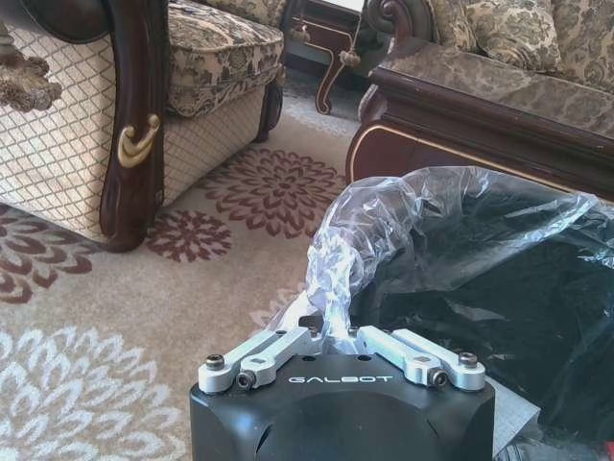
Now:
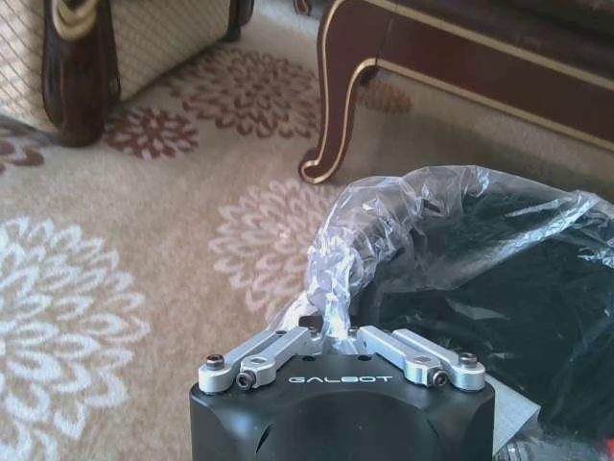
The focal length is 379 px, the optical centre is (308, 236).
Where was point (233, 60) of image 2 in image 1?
[262, 160]
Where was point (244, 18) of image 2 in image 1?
[272, 123]
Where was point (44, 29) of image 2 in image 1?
[109, 160]
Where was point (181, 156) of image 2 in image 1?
[215, 258]
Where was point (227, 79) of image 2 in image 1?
[257, 179]
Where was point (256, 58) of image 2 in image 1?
[283, 157]
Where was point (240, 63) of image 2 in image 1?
[268, 163]
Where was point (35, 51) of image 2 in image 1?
[98, 178]
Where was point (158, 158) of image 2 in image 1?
[194, 262]
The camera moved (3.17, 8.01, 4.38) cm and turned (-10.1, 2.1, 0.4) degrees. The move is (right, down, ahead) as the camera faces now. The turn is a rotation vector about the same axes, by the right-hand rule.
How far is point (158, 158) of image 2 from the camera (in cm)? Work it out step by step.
Same point in image 1: (194, 262)
Lens distortion: small
With the camera's turn undone = (194, 262) rotated by (10.1, -2.1, -0.4) degrees = (178, 196)
Disparity in y = 196 − 158 = 38 px
Pixels from centre = 196 − 236 = -40 px
Depth = (focal length × move down − pixels from centre × move ahead) ÷ disparity = (379 × 8.01 − (-40) × 4.38) ÷ 38 = (3035.79 − (-175.2)) ÷ 38 = 3210.99 ÷ 38 = 84.5 cm
